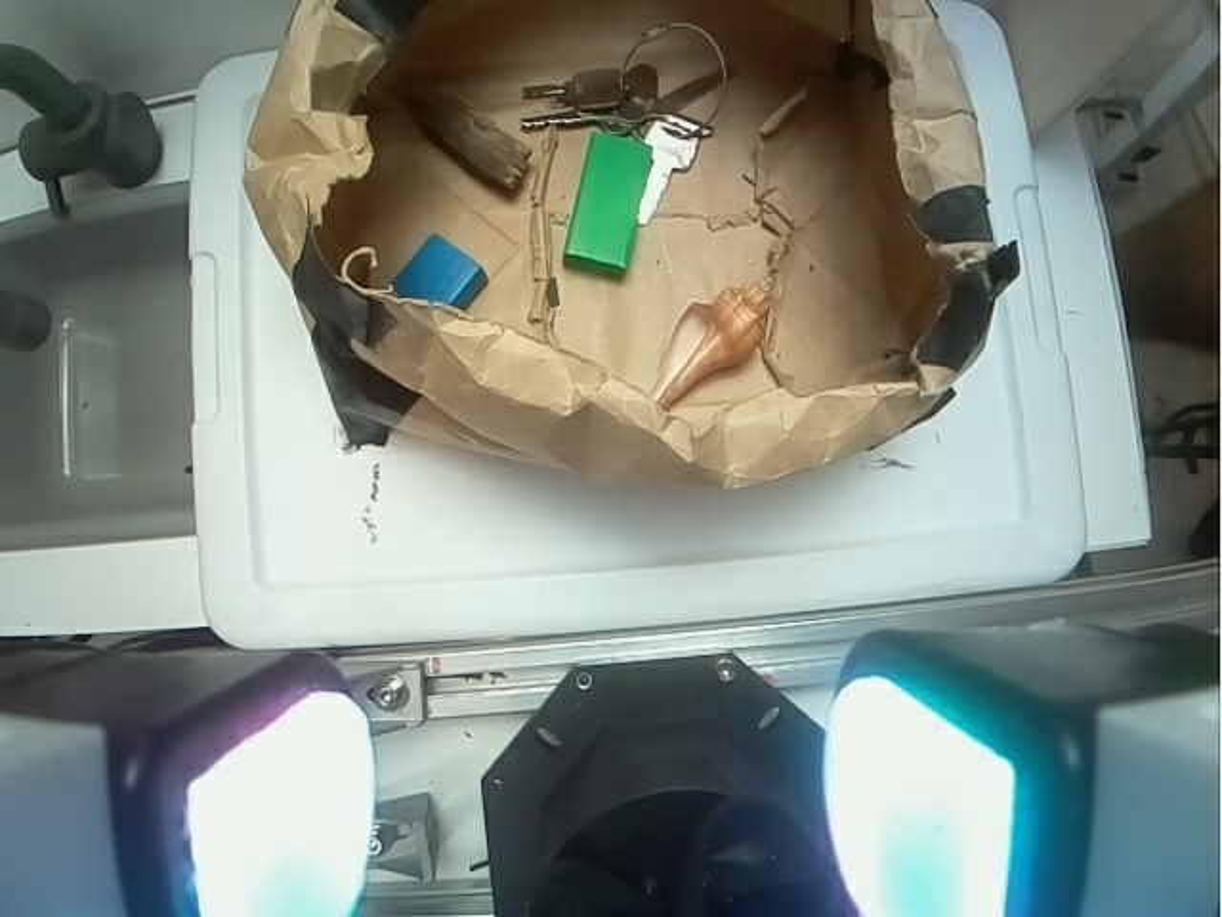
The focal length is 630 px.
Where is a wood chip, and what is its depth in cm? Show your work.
Location: (472, 138)
Edge pixels: (452, 158), (483, 114)
Size in the image = √((483 − 452)² + (158 − 114)²) = 54 px
Physical size ≈ 2.5 cm
Depth = focal length × physical size / size in the image = 630 × 2.5 / 54 = 29.2 cm
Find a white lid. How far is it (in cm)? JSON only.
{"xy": [632, 533], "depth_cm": 28.7}
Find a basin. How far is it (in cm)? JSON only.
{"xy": [96, 402], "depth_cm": 30.0}
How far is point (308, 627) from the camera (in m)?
0.285
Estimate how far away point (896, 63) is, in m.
0.197
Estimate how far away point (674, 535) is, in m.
0.286
